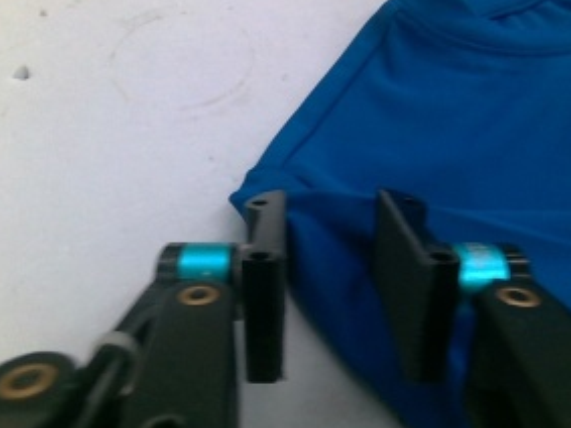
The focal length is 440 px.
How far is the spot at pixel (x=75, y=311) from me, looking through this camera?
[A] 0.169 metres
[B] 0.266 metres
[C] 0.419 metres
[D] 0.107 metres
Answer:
[D] 0.107 metres
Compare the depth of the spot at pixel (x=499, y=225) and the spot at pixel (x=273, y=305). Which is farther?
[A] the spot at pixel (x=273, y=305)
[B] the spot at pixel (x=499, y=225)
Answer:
[B] the spot at pixel (x=499, y=225)
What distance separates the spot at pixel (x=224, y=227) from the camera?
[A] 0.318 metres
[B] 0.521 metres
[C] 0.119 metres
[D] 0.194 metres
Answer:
[C] 0.119 metres
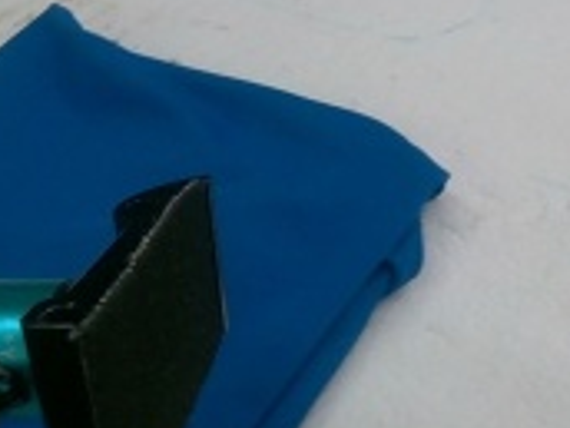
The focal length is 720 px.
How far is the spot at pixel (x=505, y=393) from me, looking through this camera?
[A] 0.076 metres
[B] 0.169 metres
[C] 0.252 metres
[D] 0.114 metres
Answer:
[B] 0.169 metres
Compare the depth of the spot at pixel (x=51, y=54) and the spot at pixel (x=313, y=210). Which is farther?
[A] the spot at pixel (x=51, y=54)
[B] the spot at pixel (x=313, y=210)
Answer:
[A] the spot at pixel (x=51, y=54)
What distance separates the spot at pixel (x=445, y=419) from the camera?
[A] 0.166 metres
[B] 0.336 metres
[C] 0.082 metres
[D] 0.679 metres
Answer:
[A] 0.166 metres
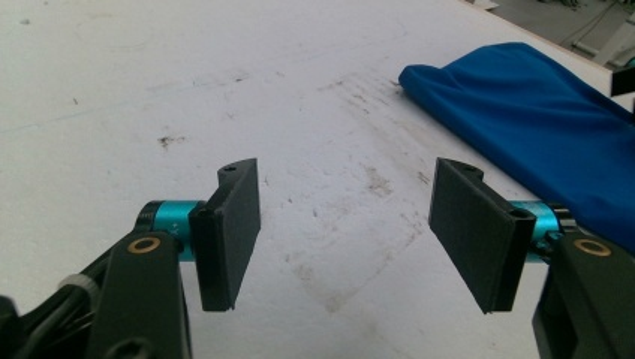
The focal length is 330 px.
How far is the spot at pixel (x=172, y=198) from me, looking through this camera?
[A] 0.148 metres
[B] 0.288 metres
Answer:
[A] 0.148 metres
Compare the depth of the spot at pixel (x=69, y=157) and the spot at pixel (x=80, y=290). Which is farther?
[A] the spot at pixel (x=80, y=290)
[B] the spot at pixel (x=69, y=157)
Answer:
[B] the spot at pixel (x=69, y=157)
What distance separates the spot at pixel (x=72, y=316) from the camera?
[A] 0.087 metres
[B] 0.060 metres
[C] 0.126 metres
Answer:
[B] 0.060 metres
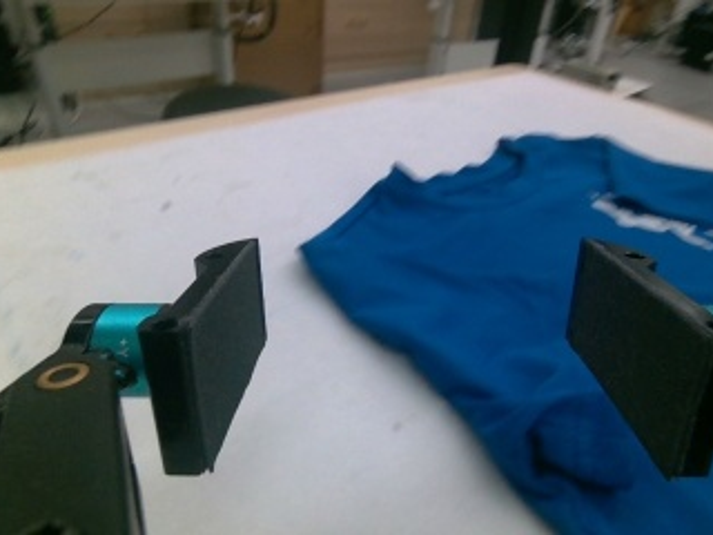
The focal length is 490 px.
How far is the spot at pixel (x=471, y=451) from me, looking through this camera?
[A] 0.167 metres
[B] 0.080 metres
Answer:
[A] 0.167 metres
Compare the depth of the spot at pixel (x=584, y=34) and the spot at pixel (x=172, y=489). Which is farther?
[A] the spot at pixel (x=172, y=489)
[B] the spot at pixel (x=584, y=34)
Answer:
[B] the spot at pixel (x=584, y=34)
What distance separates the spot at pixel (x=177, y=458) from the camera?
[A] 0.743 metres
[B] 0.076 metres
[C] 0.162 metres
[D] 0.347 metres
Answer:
[B] 0.076 metres
